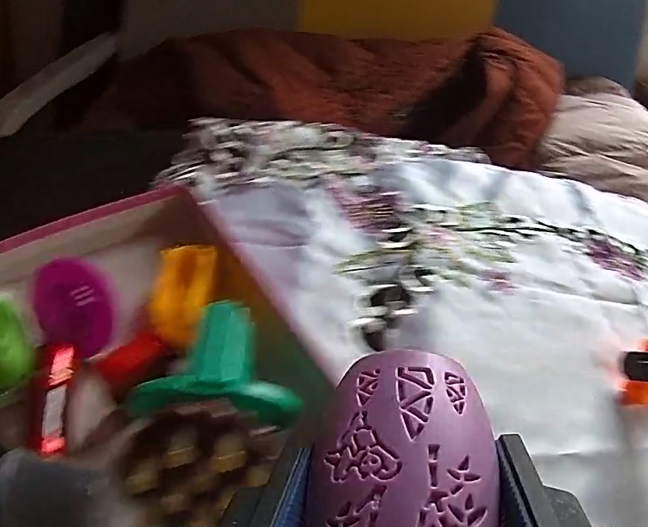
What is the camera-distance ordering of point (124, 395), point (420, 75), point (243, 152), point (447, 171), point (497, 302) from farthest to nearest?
point (420, 75) > point (447, 171) > point (243, 152) > point (497, 302) > point (124, 395)

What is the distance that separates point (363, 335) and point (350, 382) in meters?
0.183

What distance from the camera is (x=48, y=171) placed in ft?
1.395

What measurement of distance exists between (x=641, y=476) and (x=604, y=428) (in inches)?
1.47

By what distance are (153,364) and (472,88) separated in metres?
0.632

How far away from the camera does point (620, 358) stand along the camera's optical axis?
295 millimetres

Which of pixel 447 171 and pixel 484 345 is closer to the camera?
pixel 484 345

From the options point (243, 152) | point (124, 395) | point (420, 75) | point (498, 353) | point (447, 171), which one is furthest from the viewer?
point (420, 75)

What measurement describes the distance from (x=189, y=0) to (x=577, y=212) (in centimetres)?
83.1

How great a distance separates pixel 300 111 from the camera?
0.653 m

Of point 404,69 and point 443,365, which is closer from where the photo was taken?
point 443,365

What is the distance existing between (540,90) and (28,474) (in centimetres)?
79.0

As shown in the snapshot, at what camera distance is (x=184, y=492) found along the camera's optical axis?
0.524 ft

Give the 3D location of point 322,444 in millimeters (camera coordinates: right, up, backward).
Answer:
(-1, -39, -104)

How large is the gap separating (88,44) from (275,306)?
0.884 meters

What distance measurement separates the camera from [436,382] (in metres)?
0.108

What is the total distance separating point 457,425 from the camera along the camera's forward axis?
0.100 meters

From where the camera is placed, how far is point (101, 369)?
0.687 feet

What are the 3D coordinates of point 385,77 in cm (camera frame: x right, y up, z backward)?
(8.7, 29.0, -73.4)

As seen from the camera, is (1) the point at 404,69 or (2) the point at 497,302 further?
(1) the point at 404,69

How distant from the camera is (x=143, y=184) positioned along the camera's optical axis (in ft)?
1.339

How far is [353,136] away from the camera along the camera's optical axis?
0.478 metres

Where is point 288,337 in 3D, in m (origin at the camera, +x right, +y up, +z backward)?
(-0.018, -0.037, -0.246)
